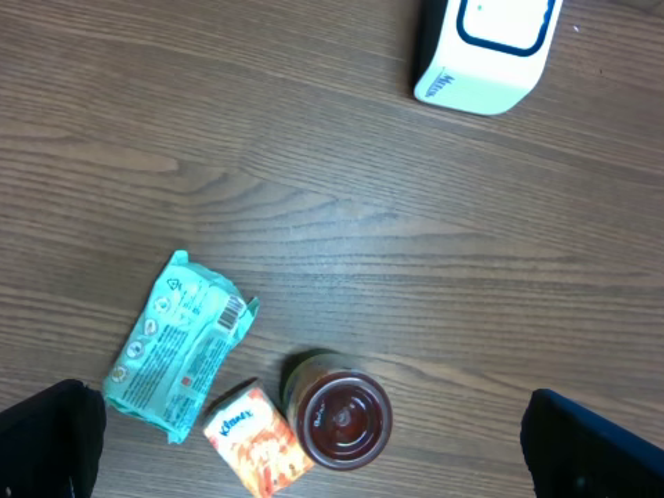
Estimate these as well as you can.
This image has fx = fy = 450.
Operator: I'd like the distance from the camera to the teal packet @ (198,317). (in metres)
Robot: 0.335 metres
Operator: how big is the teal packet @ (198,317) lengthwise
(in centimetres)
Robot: 11.5 centimetres
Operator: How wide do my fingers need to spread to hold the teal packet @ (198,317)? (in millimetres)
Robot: 70 millimetres
